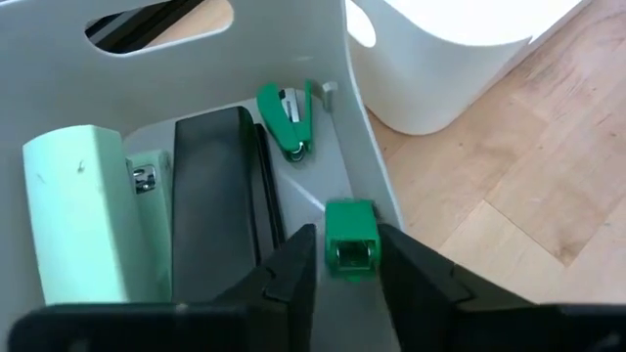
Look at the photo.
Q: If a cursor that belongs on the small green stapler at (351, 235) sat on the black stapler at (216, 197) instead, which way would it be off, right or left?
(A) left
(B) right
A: A
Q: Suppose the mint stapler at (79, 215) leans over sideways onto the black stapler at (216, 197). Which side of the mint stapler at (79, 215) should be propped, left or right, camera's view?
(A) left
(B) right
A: B
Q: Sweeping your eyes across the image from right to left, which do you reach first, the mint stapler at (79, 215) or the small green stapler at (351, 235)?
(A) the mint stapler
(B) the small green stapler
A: B
